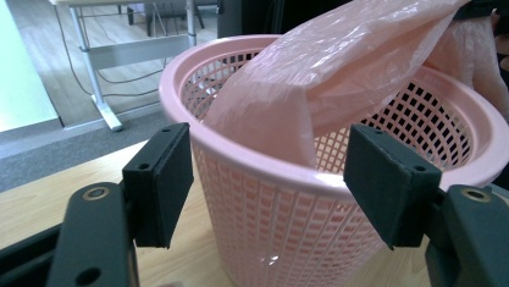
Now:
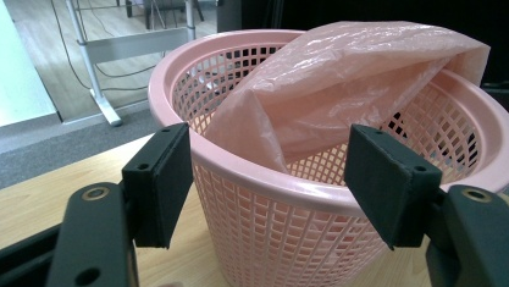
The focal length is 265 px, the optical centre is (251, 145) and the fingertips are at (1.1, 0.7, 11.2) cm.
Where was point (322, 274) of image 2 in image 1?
[324, 267]
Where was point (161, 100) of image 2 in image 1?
[173, 100]
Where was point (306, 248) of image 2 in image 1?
[309, 240]
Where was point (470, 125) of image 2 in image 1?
[463, 123]
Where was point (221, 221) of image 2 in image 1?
[226, 216]
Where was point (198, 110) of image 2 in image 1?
[199, 116]
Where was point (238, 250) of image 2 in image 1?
[243, 245]
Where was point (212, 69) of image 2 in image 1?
[211, 75]
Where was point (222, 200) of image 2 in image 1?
[229, 194]
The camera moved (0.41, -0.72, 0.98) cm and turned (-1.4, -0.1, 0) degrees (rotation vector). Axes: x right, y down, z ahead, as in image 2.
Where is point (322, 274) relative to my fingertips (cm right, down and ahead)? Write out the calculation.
Match in image 1: (324, 267)
Lens distortion: small
Corrected for the turn = (324, 267) rotated by (1.4, 0.1, 0) degrees = (324, 259)
Disparity in y = 259 − 274 = -15 px
Pixels from centre = 259 − 145 = 114 px
Depth = (focal length × move down − pixels from centre × move ahead) / disparity = (265 × (-0.72) − 114 × 0.98) / (-15) = (-190.8 − 111.72) / (-15) = -302.52 / (-15) = 20.2 cm
Right of the camera = (x − centre x) × depth / focal length = (322 − 251) × 20.2 / 265 = 5.4 cm
Down from the camera = (y − centre y) × depth / focal length = (274 − 145) × 20.2 / 265 = 9.8 cm
From the fingertips = (right, down, depth) − fingertips = (5.4, 9.8, 20.2) − (1.1, 0.7, 11.2) = (4.3, 9.1, 9.0) cm
If I closed now, would that point be between the fingertips? no
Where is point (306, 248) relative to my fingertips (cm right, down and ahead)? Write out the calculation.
Match in image 1: (309, 240)
Lens distortion: small
Corrected for the turn = (309, 240) rotated by (1.4, 0.1, 0) degrees = (309, 233)
Disparity in y = 233 − 248 = -15 px
Pixels from centre = 233 − 145 = 88 px
Depth = (focal length × move down − pixels from centre × move ahead) / disparity = (265 × (-0.72) − 88 × 0.98) / (-15) = (-190.8 − 86.24) / (-15) = -277.04 / (-15) = 18.5 cm
Right of the camera = (x − centre x) × depth / focal length = (306 − 251) × 18.5 / 265 = 3.8 cm
Down from the camera = (y − centre y) × depth / focal length = (248 − 145) × 18.5 / 265 = 7.2 cm
From the fingertips = (right, down, depth) − fingertips = (3.8, 7.2, 18.5) − (1.1, 0.7, 11.2) = (2.7, 6.5, 7.3) cm
If I closed now, would that point be between the fingertips? no
